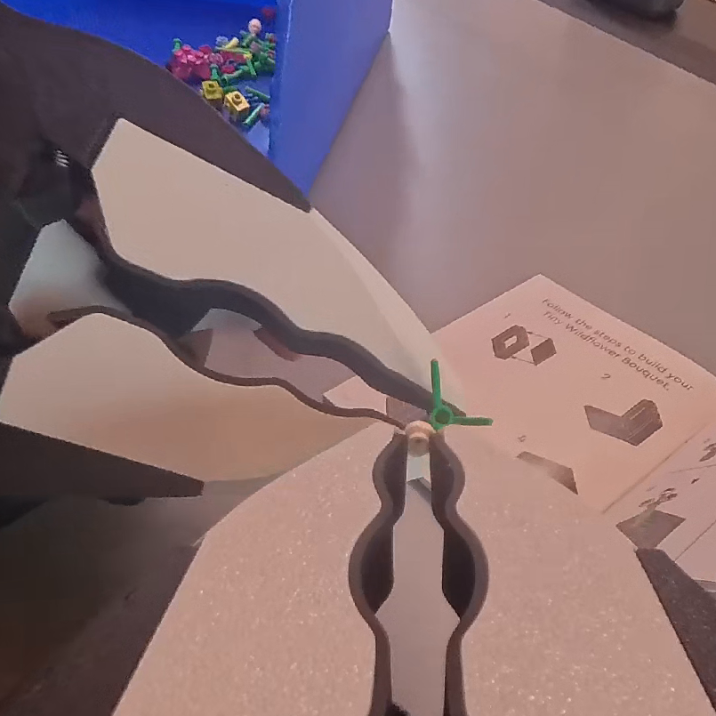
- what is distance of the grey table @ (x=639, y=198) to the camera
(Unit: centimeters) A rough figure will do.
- Around 37 centimeters
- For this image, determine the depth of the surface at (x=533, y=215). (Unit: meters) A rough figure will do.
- Around 0.36 meters
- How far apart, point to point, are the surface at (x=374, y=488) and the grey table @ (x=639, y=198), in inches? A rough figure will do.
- Around 12 inches
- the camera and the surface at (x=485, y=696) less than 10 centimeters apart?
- Yes
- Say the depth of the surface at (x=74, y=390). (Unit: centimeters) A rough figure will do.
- Around 15 centimeters
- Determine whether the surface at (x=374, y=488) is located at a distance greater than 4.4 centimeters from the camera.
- Yes
